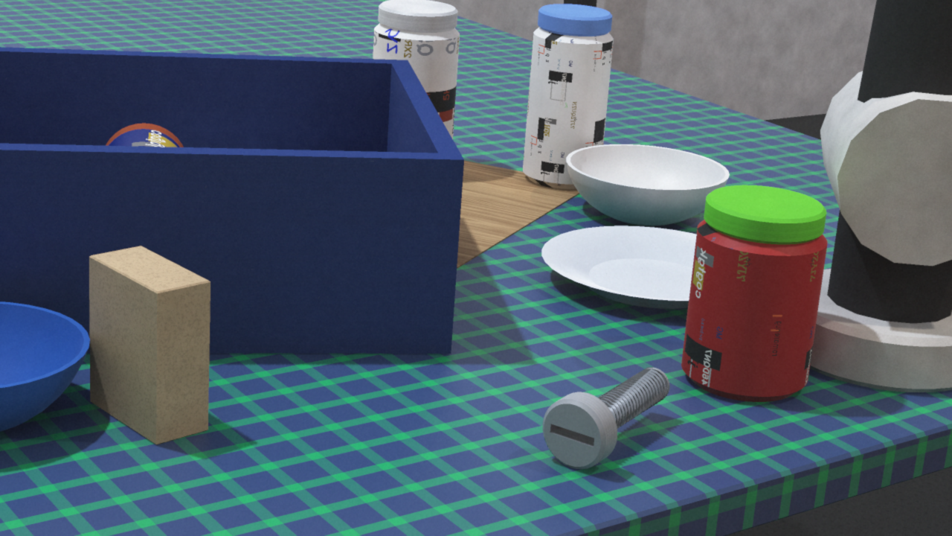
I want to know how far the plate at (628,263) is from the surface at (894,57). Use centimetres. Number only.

27.3

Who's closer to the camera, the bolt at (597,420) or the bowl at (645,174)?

bolt

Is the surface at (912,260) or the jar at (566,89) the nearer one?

surface at (912,260)

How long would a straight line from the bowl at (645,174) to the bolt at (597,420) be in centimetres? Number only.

51.9

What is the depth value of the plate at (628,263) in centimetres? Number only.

117.3

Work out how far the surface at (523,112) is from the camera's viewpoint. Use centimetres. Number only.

158.5

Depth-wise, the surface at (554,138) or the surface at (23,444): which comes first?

surface at (23,444)

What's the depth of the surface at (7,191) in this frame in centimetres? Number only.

92.6

